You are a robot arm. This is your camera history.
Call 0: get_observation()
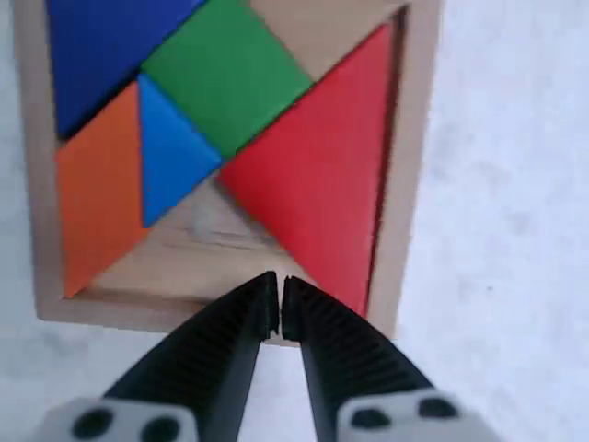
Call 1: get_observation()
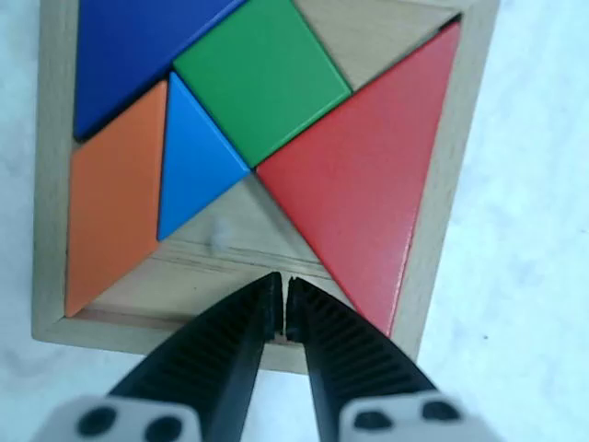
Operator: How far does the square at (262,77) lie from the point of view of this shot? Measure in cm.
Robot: About 12.4 cm.
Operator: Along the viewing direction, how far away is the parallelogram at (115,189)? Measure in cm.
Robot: About 12.9 cm.
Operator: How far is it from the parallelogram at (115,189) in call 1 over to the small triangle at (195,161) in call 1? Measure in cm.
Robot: About 2.6 cm.
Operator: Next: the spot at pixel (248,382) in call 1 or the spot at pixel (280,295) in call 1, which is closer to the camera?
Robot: The spot at pixel (248,382) in call 1.
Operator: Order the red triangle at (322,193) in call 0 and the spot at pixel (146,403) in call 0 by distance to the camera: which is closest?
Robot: The spot at pixel (146,403) in call 0.
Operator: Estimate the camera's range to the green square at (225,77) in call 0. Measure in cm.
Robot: About 12.5 cm.
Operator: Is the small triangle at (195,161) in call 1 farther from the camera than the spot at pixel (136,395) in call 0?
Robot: Yep.
